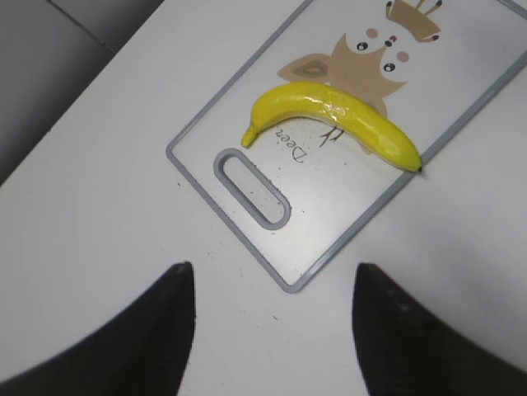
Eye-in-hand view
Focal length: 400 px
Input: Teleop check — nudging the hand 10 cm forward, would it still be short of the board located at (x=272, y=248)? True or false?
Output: true
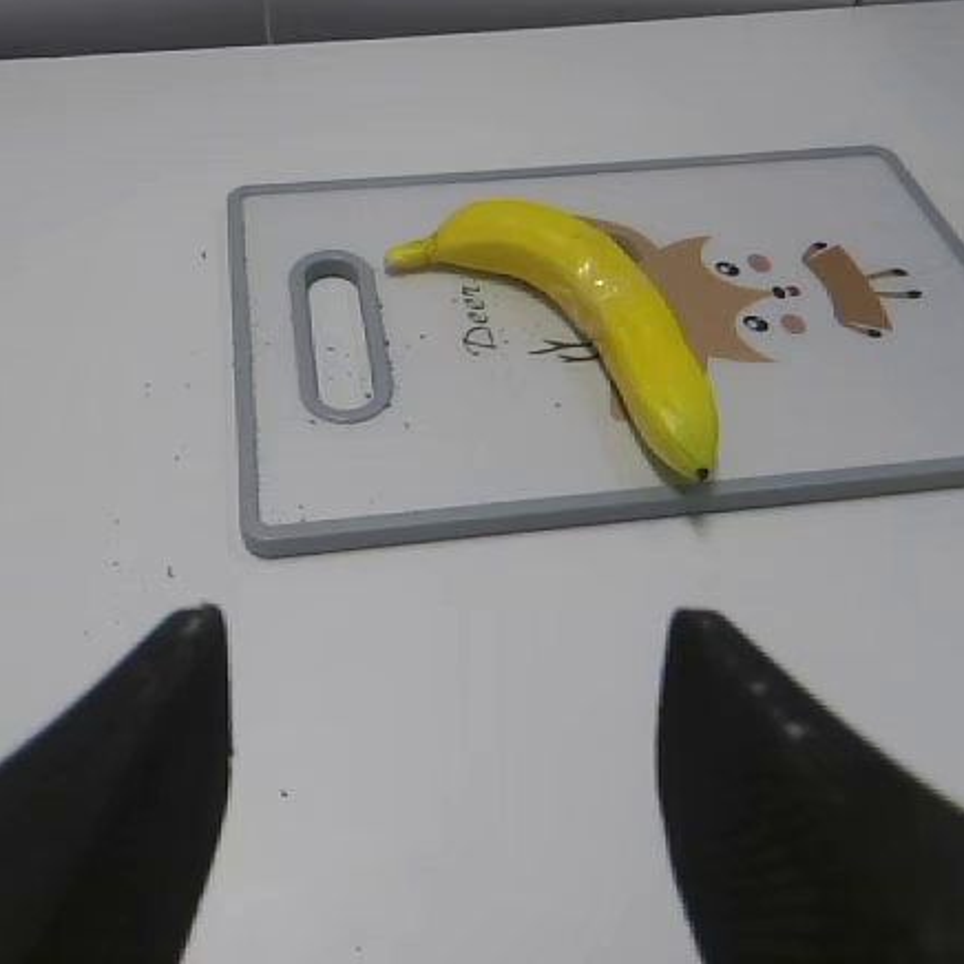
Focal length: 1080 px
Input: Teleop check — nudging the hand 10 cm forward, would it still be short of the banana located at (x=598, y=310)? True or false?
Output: true
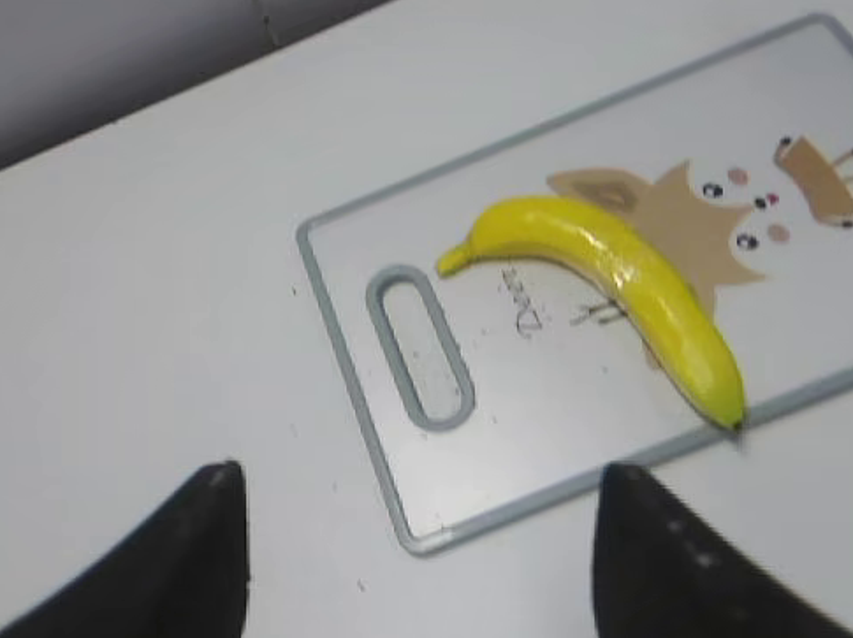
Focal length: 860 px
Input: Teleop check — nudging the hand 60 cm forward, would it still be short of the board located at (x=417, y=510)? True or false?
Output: false
